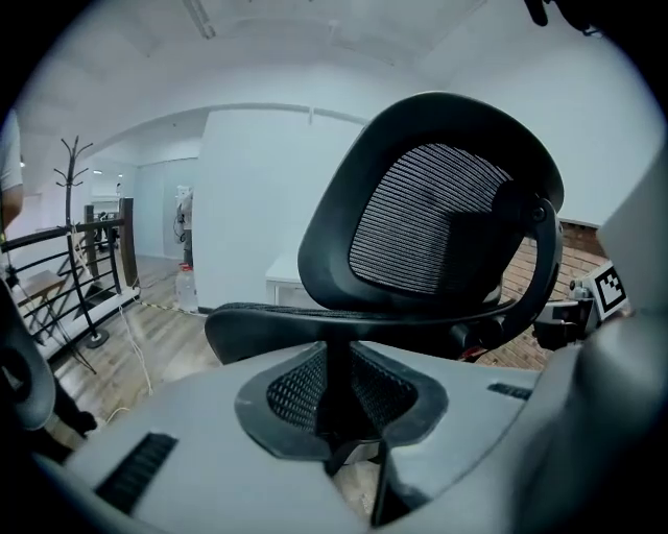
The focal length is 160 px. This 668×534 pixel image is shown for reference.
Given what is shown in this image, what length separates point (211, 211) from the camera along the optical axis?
1223mm

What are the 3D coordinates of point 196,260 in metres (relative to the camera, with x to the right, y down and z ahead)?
(-1.423, -0.062, 1.317)

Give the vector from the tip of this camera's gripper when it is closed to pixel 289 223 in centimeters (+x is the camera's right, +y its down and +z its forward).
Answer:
(-42.7, -44.7, 128.5)

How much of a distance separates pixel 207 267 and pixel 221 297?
1.175 ft

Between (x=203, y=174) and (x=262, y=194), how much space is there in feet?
2.155

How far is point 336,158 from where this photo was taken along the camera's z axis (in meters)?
1.290

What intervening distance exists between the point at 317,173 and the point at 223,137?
3.261 ft

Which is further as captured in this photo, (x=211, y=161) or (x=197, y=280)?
(x=197, y=280)

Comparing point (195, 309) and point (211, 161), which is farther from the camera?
point (195, 309)

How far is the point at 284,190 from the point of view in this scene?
51.28 inches

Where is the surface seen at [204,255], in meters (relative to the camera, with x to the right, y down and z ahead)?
(-1.320, -0.114, 1.320)

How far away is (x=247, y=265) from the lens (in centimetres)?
143.2

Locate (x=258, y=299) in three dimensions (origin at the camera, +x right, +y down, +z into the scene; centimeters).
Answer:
(-80.9, 35.5, 154.7)

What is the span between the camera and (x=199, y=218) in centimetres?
121.6

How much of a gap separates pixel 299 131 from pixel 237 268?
1430 millimetres

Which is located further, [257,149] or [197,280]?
[197,280]

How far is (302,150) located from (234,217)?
87.3cm

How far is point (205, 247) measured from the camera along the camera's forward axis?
1.303m

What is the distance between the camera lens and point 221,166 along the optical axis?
3.692 feet

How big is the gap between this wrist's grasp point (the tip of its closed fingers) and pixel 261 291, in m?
1.628

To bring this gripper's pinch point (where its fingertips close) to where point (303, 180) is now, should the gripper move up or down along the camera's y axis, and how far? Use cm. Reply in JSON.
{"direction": "up", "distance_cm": 82.5}

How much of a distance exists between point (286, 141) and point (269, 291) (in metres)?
1.313

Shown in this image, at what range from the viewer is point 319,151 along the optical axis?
1250 millimetres

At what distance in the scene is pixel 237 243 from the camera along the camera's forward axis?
4.453ft
